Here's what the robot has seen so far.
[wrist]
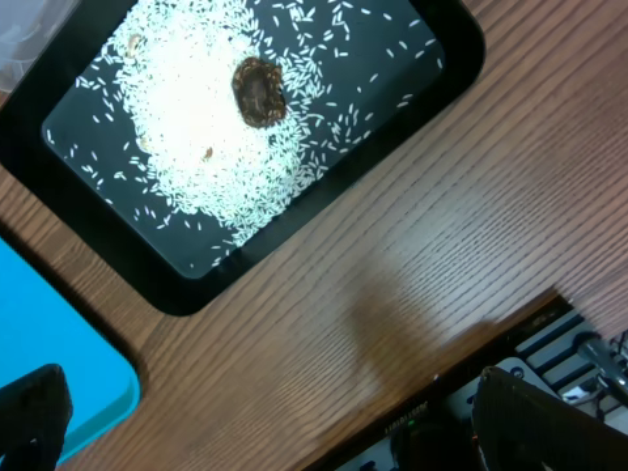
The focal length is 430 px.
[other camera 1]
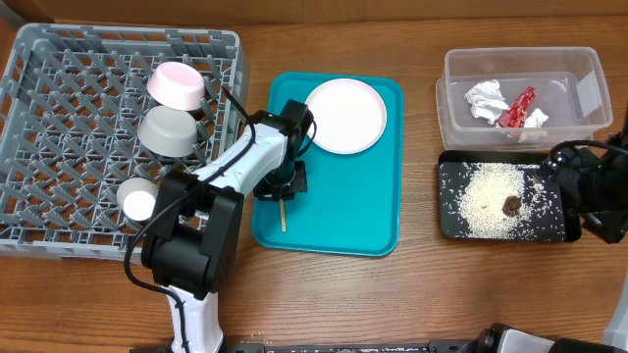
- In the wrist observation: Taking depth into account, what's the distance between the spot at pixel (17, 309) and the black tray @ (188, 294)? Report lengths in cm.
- 16.6 cm
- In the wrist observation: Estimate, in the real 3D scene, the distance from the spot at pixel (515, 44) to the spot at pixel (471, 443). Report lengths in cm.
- 29.8 cm
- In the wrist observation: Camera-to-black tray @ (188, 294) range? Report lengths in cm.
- 32.6 cm
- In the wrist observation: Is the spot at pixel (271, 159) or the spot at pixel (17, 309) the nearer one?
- The spot at pixel (271, 159)
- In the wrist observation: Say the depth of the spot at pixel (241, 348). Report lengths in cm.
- 36.4 cm
